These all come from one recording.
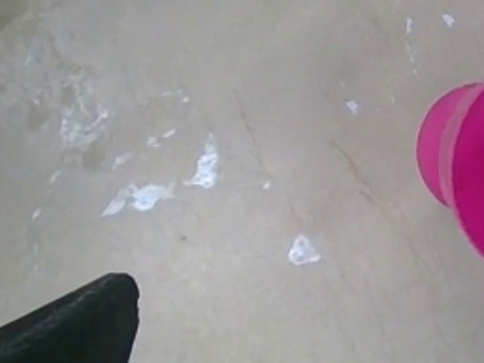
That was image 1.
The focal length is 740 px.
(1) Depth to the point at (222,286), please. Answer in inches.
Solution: 16.6
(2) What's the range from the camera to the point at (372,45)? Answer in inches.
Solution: 15.7
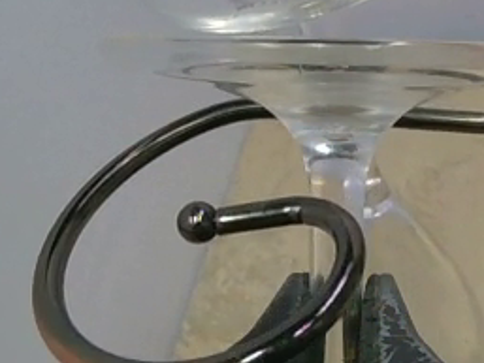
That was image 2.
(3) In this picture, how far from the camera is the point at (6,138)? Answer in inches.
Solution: 17.6
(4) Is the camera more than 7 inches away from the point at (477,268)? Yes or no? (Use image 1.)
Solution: Yes
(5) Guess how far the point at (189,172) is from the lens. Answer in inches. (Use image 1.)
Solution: 16.5
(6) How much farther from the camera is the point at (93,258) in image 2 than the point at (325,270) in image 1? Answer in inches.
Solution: 3.6
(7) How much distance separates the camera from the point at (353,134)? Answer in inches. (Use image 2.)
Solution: 4.7
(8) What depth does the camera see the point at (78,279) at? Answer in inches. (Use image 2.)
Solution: 19.2
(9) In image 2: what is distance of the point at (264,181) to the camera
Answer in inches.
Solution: 27.1
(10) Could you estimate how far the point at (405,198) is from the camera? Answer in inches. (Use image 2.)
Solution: 23.9
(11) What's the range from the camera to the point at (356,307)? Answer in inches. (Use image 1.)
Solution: 16.2
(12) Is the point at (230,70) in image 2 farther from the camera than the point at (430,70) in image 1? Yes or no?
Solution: No
